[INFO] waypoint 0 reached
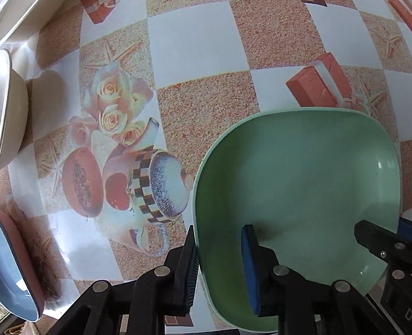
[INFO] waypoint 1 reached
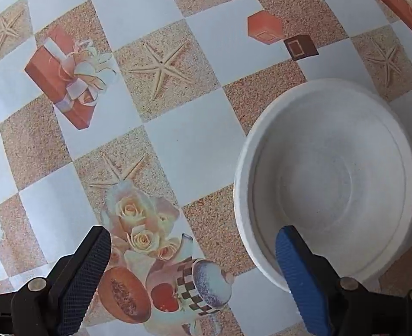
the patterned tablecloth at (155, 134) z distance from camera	0.180 m
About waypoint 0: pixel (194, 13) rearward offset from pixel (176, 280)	0.082 m
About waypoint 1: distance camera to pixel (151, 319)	0.181 m
